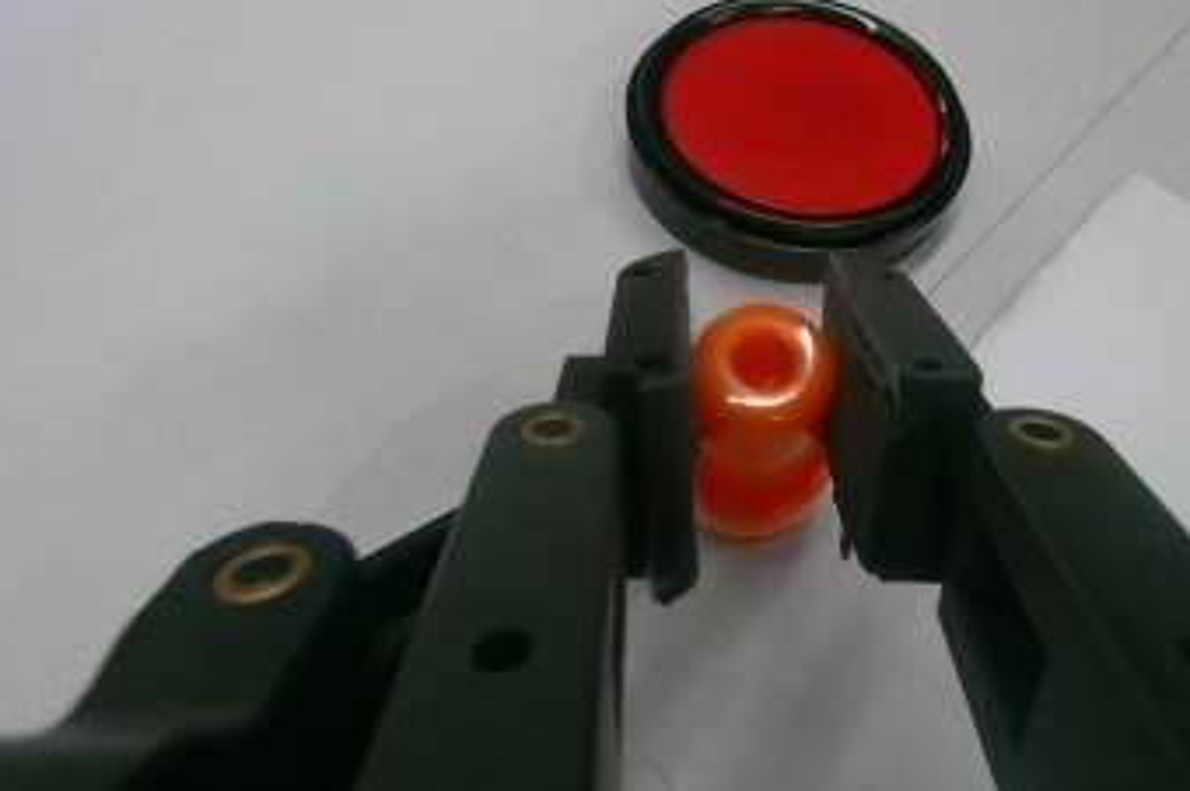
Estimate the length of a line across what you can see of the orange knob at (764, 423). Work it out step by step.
Actual size: about 3.2 cm
Edges: (764, 306), (764, 537)
Apparent size = 537 - 306 = 231 px
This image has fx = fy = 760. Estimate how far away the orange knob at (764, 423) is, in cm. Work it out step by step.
Distance from the camera = focal length * actual size / apparent size = 760 * 3.2 / 231 = 10.5 cm
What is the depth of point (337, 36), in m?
0.17
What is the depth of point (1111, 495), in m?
0.07
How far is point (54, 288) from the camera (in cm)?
13.0
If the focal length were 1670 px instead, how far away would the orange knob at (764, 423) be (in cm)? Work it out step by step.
Distance from the camera = focal length * actual size / apparent size = 1670 * 3.2 / 231 = 23.1 cm
